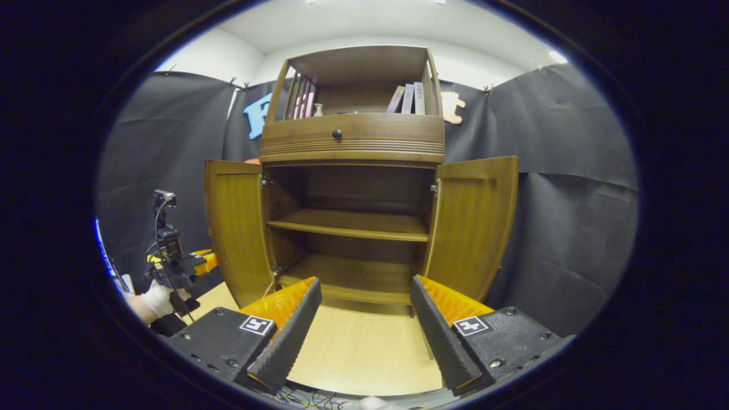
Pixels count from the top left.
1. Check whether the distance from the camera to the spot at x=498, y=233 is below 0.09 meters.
No.
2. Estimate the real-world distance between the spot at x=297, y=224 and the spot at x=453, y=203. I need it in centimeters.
Approximately 45.5 centimeters.
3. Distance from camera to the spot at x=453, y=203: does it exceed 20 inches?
No.
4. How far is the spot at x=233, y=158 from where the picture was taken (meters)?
Approximately 0.859 meters.
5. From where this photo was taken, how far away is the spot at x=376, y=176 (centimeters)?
Approximately 81.4 centimeters.
